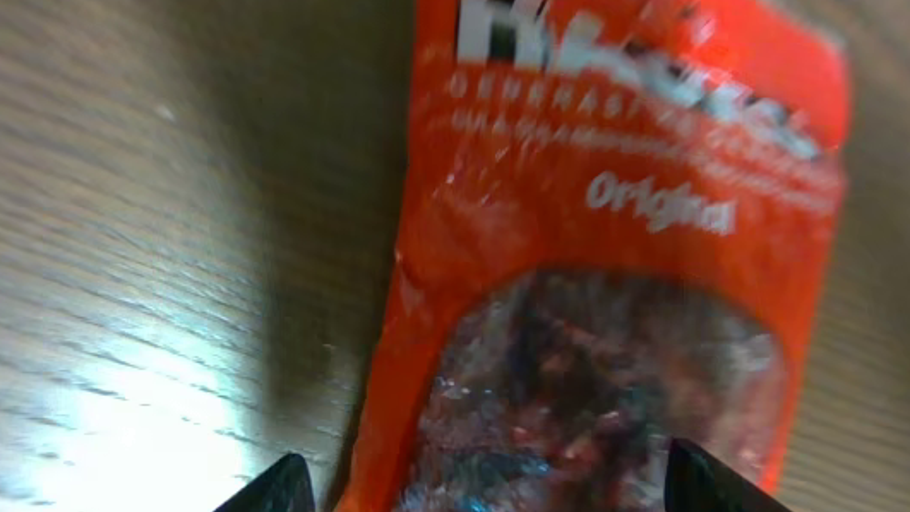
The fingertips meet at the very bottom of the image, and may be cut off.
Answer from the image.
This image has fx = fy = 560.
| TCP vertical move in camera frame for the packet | Up. |
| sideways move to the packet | 2.8 cm to the right. |
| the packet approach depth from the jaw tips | 3.7 cm. |
